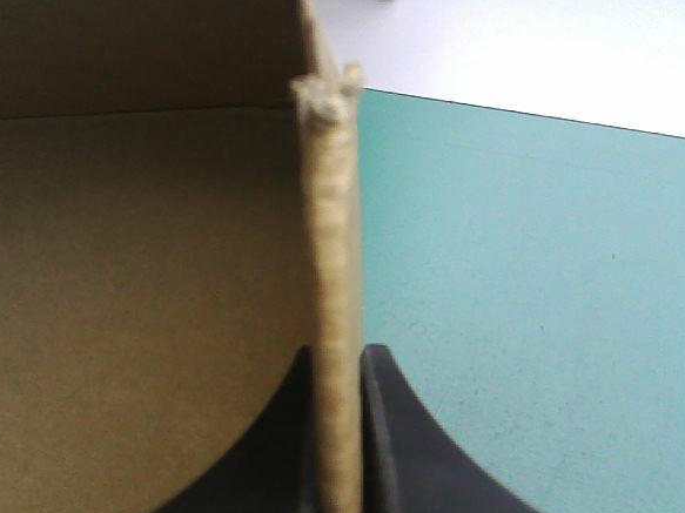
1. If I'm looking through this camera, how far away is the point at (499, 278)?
461 mm
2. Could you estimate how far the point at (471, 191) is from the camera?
506 mm
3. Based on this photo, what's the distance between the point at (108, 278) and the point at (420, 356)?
298 mm
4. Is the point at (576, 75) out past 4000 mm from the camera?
no
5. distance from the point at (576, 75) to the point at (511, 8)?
329 mm
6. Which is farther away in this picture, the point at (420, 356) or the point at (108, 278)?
the point at (420, 356)
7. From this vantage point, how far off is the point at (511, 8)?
1749 mm
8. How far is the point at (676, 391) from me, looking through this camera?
410 mm
